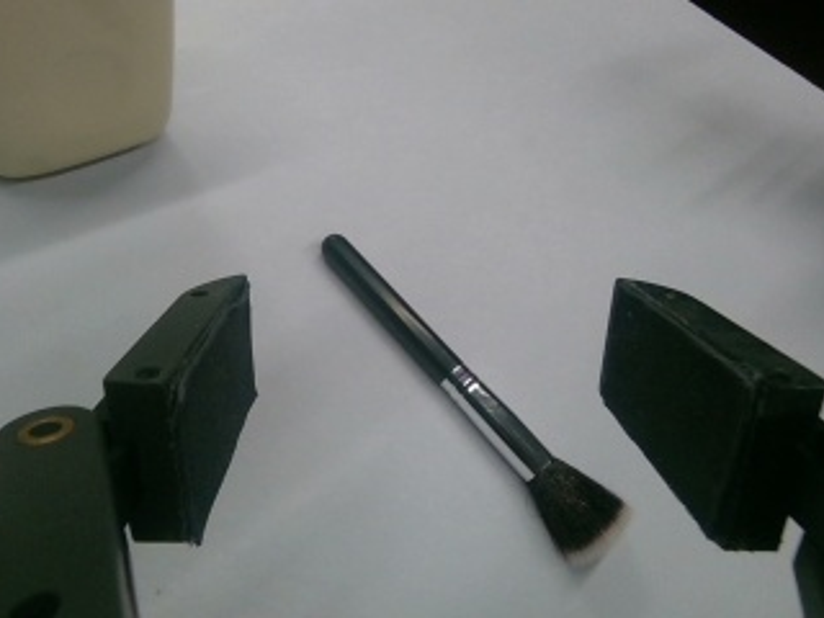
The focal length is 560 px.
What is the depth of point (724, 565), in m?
0.208
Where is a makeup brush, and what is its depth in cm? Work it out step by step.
Pixel: (583, 513)
Edges: (328, 263), (608, 544)
Apparent span = √((608 - 328)² + (544 - 263)²) = 397 px
Real span ≈ 14.3 cm
Depth = focal length · real span / apparent span = 560 · 14.3 / 397 = 20.2 cm
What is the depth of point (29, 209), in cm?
20.7
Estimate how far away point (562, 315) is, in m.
0.255
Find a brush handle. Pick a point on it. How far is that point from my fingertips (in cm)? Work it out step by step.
Where the fingertips would meet: pixel (423, 319), depth ≈ 11.2 cm
Brush handle: pixel (485, 408), depth ≈ 20.2 cm
Ahead = object depth - fingertip depth = 20.2 - 11.2 = 9.0 cm
Right of the fingertips ≈ 3.0 cm
Down from the fingertips ≈ 3.4 cm
Distance = √(ahead² + right² + down²) = √(9.0² + 3.0² + 3.4²) = 10.1 cm
